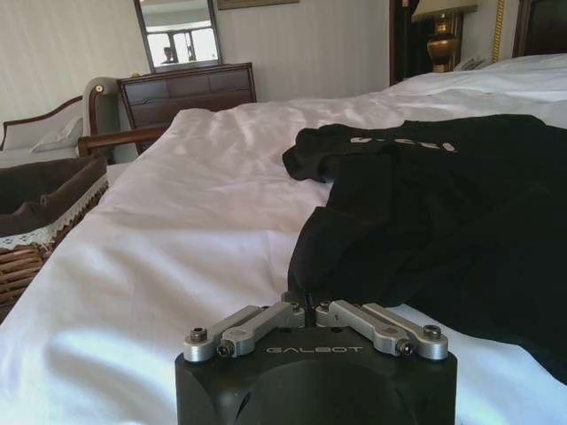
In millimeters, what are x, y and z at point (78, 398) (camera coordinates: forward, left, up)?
(192, 114, -100)

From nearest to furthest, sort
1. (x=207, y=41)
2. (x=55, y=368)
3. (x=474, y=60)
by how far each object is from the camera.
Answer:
(x=55, y=368) → (x=474, y=60) → (x=207, y=41)

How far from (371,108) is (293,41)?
2.735 metres

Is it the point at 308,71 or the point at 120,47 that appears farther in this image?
the point at 308,71

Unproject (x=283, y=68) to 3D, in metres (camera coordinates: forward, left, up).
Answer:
(3.510, 0.003, 1.507)

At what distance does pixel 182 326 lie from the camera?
233 millimetres

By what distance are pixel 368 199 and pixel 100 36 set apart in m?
3.591

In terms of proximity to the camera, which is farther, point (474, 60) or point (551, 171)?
point (474, 60)

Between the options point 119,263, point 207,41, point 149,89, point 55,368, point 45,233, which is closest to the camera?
point 55,368

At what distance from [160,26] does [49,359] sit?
11.755ft

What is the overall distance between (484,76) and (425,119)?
536mm

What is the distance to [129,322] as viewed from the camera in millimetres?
226

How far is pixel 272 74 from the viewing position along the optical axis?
3507 mm

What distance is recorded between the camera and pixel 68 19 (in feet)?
9.776

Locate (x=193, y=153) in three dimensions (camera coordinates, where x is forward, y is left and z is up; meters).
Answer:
(0.699, 0.182, 0.129)

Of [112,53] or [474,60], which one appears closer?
[474,60]

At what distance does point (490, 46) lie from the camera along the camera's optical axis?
7.722 feet

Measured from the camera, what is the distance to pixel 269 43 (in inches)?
134.00

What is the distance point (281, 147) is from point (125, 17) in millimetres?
3136

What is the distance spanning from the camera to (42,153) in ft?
8.845

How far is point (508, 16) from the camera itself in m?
2.165

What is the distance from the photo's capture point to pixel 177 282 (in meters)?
0.266

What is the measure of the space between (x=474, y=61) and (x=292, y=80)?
1.785m
